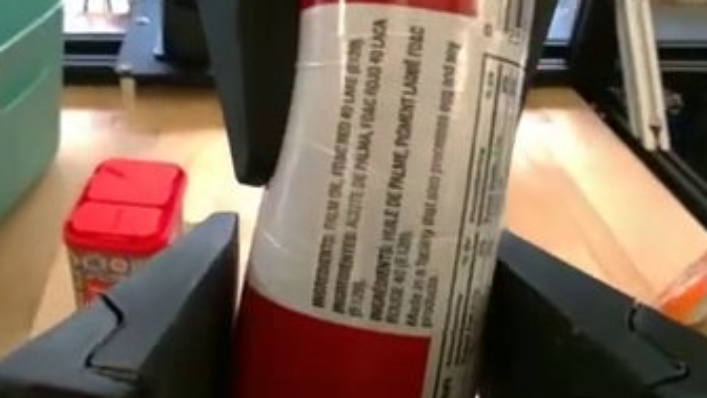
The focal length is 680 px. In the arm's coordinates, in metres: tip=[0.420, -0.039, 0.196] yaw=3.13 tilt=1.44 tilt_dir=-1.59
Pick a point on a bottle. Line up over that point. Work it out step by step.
Bottle: at (369, 276)
Where the gripper would land: (342, 243)
Error right in the image ≈ -0.001 m
Error up in the image ≈ -0.027 m
Image right, in the arm's axes = (cos(yaw), sin(yaw)) = (cos(3.13), sin(3.13)) = (-1.000, 0.012)
Image up, in the arm's axes = (-sin(yaw), cos(yaw)) = (-0.012, -1.000)
Move = error right · image right + error up · image up = -0.001 · (-1.000, 0.012) + (-0.027) · (-0.012, -1.000) = (0.001, 0.027) m
Target = tip + move = (0.420, -0.039) + (0.001, 0.027) = (0.421, -0.012) m
Length of the move = √(0.001² + 0.027²) = 0.027 m
Lined up already (within 0.02 m)? 0.027 ≥ 0.02, so no
